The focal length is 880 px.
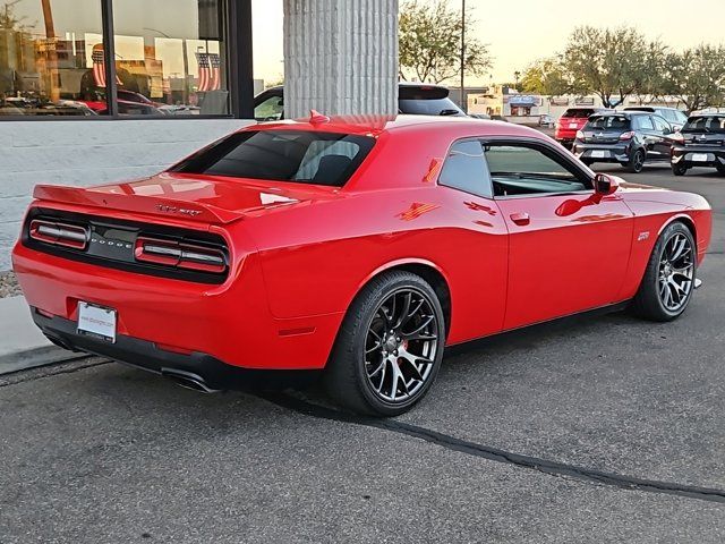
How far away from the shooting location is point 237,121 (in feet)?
32.8

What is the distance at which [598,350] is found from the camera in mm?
5766

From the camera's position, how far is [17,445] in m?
4.09

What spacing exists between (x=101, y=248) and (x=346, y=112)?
6.80 metres

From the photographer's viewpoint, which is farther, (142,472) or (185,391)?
(185,391)

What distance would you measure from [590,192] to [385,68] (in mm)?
5535

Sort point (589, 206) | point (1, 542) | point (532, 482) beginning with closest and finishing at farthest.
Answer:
1. point (1, 542)
2. point (532, 482)
3. point (589, 206)

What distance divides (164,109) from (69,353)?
458cm

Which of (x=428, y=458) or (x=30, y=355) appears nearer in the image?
(x=428, y=458)

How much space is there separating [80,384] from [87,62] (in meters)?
4.89

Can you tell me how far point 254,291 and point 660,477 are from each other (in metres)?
1.93

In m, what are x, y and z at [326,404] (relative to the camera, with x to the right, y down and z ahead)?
(-0.19, 0.70, 4.64)

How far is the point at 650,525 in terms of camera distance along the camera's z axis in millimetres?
3355

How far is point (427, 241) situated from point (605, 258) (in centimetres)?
177

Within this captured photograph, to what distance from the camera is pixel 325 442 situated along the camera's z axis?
162 inches

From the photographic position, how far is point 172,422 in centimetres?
437

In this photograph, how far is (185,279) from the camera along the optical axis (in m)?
3.84

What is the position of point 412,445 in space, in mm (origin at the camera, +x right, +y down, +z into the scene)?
(236, 815, 4109)

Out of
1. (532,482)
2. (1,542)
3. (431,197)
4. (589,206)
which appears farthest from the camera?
(589,206)

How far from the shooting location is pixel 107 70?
29.2ft

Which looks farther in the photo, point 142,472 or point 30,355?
point 30,355

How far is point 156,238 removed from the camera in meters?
3.97

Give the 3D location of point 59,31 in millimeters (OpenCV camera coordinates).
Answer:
(-2993, -2378, 8664)
